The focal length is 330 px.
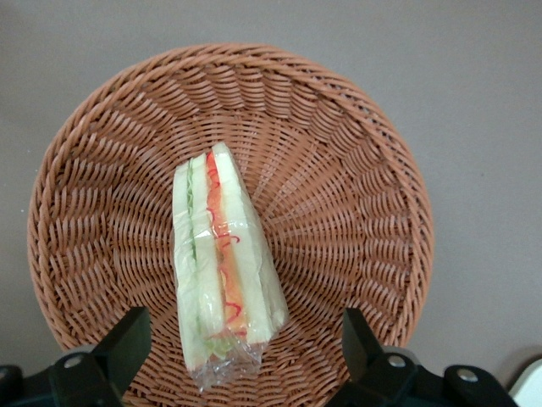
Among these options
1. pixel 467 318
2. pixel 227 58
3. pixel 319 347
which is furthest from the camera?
pixel 467 318

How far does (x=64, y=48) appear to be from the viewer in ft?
0.88

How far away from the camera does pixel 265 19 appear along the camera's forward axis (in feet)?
0.88

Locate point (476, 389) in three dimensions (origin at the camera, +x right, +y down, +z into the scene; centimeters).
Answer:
(5.6, 5.0, 9.0)

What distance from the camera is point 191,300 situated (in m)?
0.18

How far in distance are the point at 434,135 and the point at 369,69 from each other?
0.08 meters

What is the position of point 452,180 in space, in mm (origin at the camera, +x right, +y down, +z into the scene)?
(156, -24, 285)

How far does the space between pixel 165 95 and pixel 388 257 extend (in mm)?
207

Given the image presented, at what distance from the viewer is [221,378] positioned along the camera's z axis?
0.581 feet

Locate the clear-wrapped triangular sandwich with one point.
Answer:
(222, 272)

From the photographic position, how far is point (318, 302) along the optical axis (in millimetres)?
281

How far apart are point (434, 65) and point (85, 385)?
310 millimetres

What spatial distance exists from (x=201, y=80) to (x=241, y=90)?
0.099ft

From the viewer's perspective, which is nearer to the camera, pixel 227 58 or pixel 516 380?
pixel 227 58

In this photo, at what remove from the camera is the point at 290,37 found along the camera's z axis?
26.9 cm

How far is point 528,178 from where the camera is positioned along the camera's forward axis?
0.935 ft

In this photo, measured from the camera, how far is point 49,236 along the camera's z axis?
241 millimetres

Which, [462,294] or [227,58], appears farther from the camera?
[462,294]
